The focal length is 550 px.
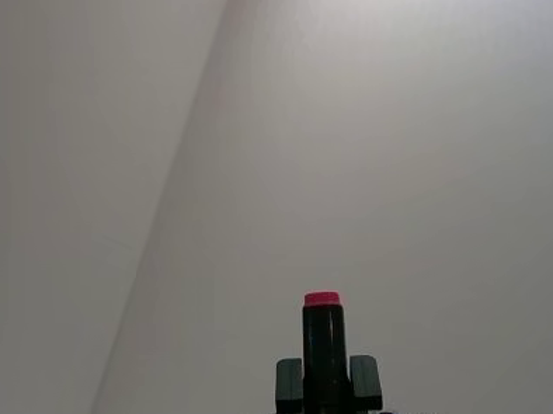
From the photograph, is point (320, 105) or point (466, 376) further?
point (320, 105)

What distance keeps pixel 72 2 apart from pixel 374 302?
2.178 feet

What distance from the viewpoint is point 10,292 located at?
840mm

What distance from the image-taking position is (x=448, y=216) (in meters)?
0.492

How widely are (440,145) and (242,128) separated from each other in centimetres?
37.6

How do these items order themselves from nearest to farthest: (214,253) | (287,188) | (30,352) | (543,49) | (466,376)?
(466,376) < (543,49) < (287,188) < (214,253) < (30,352)

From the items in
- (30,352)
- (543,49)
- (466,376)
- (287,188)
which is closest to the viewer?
(466,376)

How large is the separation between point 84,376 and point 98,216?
261 mm

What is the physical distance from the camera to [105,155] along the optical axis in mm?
911

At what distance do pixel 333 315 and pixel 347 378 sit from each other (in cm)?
1.8

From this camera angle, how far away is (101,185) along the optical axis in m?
0.909

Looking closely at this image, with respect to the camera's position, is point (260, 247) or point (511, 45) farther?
point (260, 247)

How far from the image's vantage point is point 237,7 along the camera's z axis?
38.69 inches

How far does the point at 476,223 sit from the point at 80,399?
2.372 ft

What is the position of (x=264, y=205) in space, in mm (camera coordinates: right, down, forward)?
(-15, -2, 725)

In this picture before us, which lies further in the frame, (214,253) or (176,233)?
(176,233)

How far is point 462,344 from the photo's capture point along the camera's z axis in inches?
17.38

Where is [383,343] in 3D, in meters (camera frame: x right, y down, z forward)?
(0.100, 0.126, 0.505)

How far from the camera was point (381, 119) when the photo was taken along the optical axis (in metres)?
0.603

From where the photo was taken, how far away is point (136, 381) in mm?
841

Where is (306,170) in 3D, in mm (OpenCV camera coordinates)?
(38, -45, 678)

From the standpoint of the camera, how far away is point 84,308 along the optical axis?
2.970 ft

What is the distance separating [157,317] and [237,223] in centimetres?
21.5
